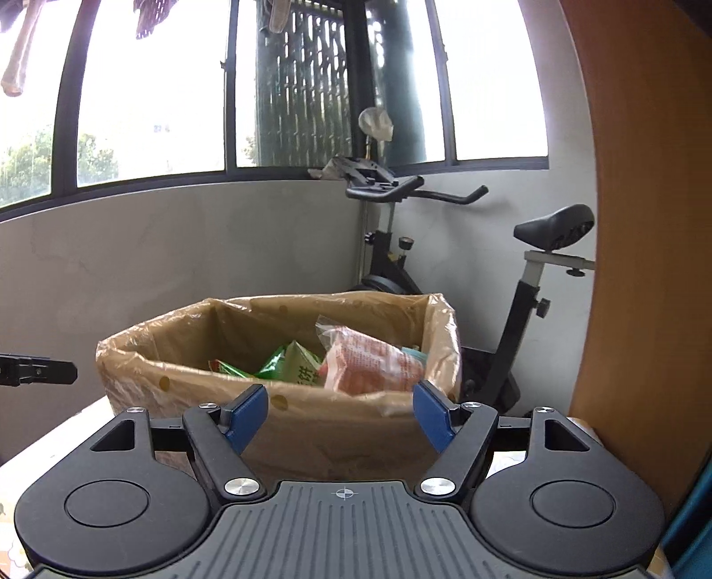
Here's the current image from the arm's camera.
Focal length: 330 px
<question>How far into the scene is pixel <352, 55>, counting from the camera?
(A) 52.7 centimetres
(B) 151.8 centimetres
(C) 89.5 centimetres
(D) 257.5 centimetres</question>
<answer>(B)</answer>
<question>Would pixel <194, 109> be more than 70 centimetres from the camera in this shot?
(A) No
(B) Yes</question>
<answer>(B)</answer>
<question>depth of pixel <321, 289>
(A) 246.5 centimetres
(B) 154.4 centimetres</question>
<answer>(B)</answer>
<question>which one closer to camera, pixel <304, 237> or pixel <493, 321>?
(A) pixel <304, 237>
(B) pixel <493, 321></question>
<answer>(B)</answer>
<question>From where this photo was taken, how far away is pixel <115, 169>?
(A) 190.2 centimetres
(B) 102.4 centimetres</question>
<answer>(B)</answer>
<question>How much distance separates the camera from pixel <531, 337>?
(A) 228.0 centimetres
(B) 49.3 centimetres
(C) 106.0 centimetres
(D) 22.9 centimetres</question>
<answer>(C)</answer>
<question>how far is it pixel <194, 109> to pixel <352, 55>
(A) 455.7 centimetres
(B) 213.3 centimetres
(C) 99.9 centimetres
(D) 973.3 centimetres</question>
<answer>(C)</answer>
